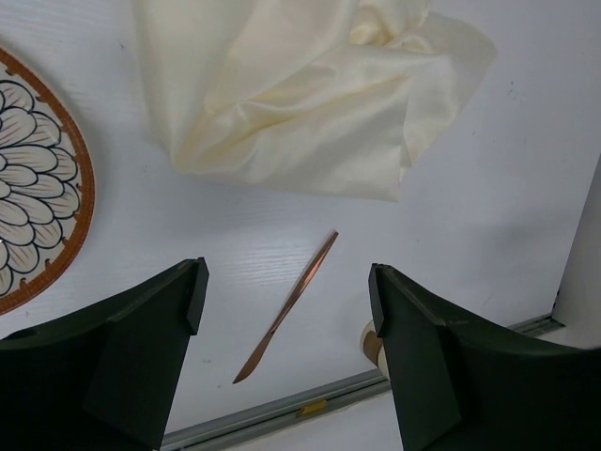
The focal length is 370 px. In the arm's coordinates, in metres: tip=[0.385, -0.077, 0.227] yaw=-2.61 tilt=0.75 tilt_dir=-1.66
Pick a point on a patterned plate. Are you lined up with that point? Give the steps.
Patterned plate: pixel (47, 176)
Spot straight below the gripper: (181, 186)
Offset right in the image ≈ -0.098 m
Offset up in the image ≈ 0.017 m
Image right, in the arm's axes = (cos(yaw), sin(yaw)) = (cos(-2.61), sin(-2.61)) = (-0.862, -0.507)
Image up, in the arm's axes = (-sin(yaw), cos(yaw)) = (0.507, -0.862)
Move = offset right * image right + offset up * image up = -0.098 * (-0.862, -0.507) + 0.017 * (0.507, -0.862) = (0.093, 0.035) m
Target = tip + move = (0.385, -0.077) + (0.093, 0.035) = (0.478, -0.042) m
Distance to move = sqrt(0.093^2 + 0.035^2) = 0.099 m
Lined up (within 0.02 m)? 0.099 >= 0.02, so no
